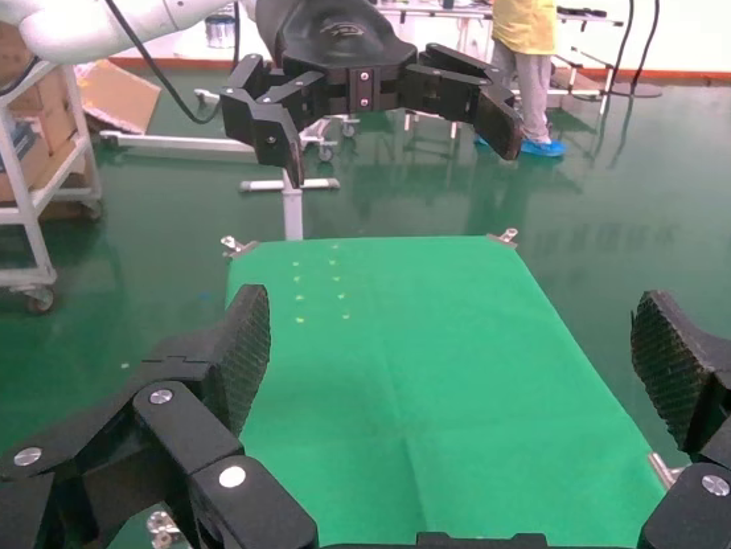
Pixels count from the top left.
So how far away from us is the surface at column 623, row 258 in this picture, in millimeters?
2382 mm
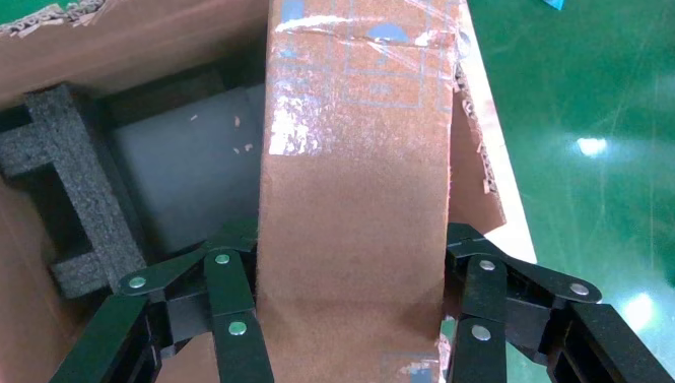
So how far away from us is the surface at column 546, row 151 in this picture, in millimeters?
696 mm
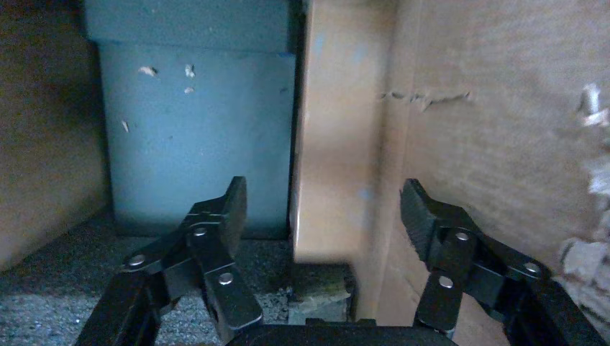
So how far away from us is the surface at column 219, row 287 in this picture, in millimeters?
83 mm
